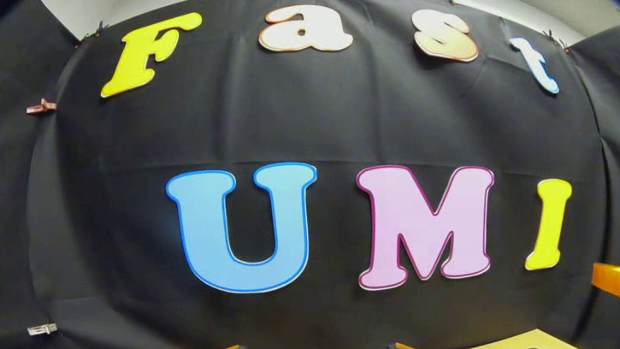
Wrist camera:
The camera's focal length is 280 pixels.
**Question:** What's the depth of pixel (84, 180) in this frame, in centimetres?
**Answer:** 58.6 cm.

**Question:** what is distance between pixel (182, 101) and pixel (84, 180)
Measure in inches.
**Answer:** 15.1 in.

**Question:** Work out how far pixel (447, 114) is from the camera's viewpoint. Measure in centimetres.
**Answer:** 59.0 cm.

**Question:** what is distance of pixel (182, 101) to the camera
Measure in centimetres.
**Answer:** 60.3 cm.

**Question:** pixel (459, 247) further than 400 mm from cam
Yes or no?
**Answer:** Yes.

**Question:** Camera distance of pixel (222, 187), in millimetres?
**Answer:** 570 mm.

